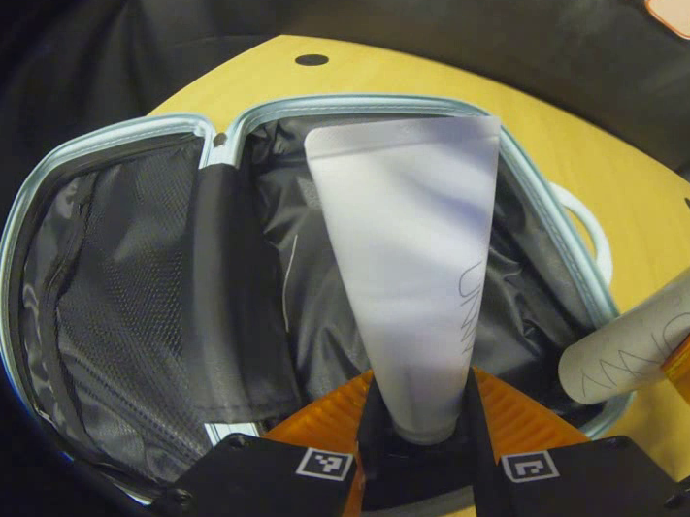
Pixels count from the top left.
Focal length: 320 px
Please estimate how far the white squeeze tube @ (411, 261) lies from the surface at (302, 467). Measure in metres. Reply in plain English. The Euclidean distance from the white squeeze tube @ (411, 261) to the surface at (302, 467) measures 0.070 metres.
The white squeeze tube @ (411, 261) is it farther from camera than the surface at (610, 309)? no
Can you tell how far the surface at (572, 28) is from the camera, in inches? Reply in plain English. The surface at (572, 28) appears at a camera distance of 10.4 inches.
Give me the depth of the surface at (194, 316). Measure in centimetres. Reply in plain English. The camera sees the surface at (194, 316) at a depth of 14.1 centimetres.
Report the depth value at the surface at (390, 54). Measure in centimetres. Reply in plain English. In camera coordinates, the surface at (390, 54) has a depth of 44.9 centimetres.
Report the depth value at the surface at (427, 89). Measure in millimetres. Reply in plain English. The z-distance from the camera to the surface at (427, 89) is 395 millimetres.
